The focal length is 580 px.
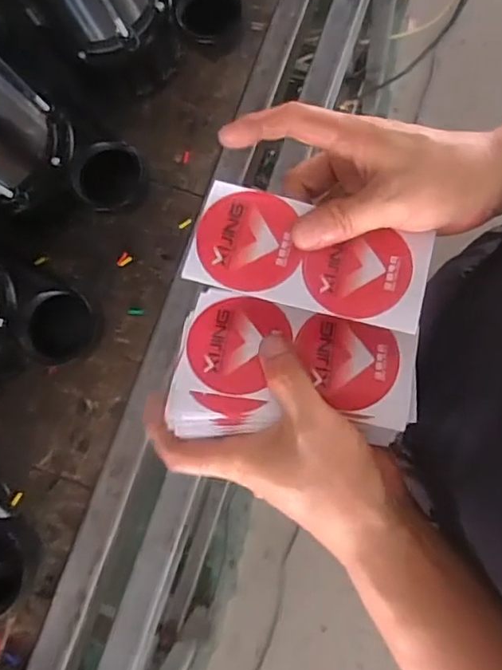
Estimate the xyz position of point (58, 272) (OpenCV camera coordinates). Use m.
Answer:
(-0.214, -0.075, 0.672)

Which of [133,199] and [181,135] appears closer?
[133,199]

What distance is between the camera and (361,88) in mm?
1317

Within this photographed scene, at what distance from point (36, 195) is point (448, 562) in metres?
0.495

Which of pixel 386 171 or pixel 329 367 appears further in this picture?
pixel 329 367

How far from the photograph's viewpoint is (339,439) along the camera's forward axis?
332 mm

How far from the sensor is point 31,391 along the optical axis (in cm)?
67.7

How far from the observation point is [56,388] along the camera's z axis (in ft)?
2.205

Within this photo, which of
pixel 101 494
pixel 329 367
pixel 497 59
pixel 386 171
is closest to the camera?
pixel 386 171

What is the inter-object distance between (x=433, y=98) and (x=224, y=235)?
1364mm

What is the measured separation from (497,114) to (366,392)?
57.25 inches

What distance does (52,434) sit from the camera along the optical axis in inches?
26.31

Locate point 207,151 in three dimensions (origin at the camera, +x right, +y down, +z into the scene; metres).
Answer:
(-0.051, -0.218, 0.667)

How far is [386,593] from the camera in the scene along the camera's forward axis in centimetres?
32.1

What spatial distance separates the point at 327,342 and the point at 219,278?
0.081 metres

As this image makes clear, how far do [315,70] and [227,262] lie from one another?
1.364ft

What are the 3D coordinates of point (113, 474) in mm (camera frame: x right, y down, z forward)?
(-140, 140, 648)

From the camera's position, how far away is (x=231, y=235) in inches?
14.28

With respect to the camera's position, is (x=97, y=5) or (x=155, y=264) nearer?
(x=97, y=5)

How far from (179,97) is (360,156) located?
41.5 centimetres

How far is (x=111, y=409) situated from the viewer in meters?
0.658

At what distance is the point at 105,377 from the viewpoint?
661 millimetres

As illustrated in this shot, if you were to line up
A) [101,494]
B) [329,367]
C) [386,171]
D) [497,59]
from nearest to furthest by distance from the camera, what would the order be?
[386,171], [329,367], [101,494], [497,59]
